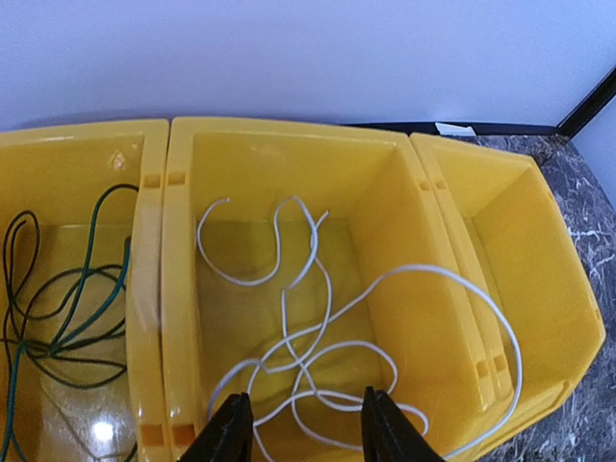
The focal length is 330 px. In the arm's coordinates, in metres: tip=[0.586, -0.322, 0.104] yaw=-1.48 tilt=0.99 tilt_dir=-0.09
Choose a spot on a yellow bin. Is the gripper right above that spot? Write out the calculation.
Yellow bin: at (505, 204)
Where the gripper would land: (271, 409)
Gap right in the image ~ 0.168 m
Gap up in the image ~ 0.129 m
Image right, in the arm's axes = (cos(yaw), sin(yaw)) = (cos(-1.48), sin(-1.48)) = (0.091, -0.996)
Image up, in the arm's axes = (-sin(yaw), cos(yaw)) = (0.996, 0.091)
Move = gap right * image right + gap up * image up = 0.168 * (0.091, -0.996) + 0.129 * (0.996, 0.091) = (0.144, -0.156) m
Goal = tip + move = (0.586, -0.322) + (0.144, -0.156) = (0.730, -0.478) m
Distance to move = sqrt(0.144**2 + (-0.156)**2) = 0.212 m
Lined up (within 0.02 m)? 0.212 >= 0.02, so no
